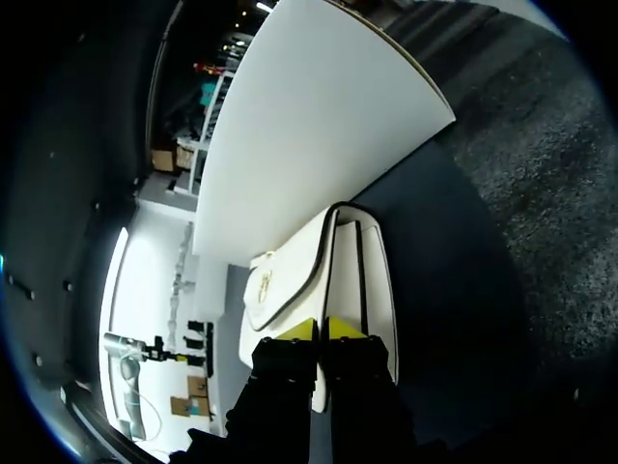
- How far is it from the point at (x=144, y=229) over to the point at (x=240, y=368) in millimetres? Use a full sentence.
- The segment joining the point at (x=144, y=229) and the point at (x=240, y=368) has a length of 3610mm.
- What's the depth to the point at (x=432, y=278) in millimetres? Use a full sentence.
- The range from the camera to the point at (x=432, y=278) is 115mm.
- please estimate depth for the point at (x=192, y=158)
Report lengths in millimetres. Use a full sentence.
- In this image, the depth of the point at (x=192, y=158) is roughly 2654mm.
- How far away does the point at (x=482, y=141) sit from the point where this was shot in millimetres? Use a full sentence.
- Looking through the camera, the point at (x=482, y=141) is about 93mm away.
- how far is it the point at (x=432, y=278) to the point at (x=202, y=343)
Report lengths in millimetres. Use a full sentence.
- The real-world distance between the point at (x=432, y=278) and the point at (x=202, y=343) is approximately 2500mm.
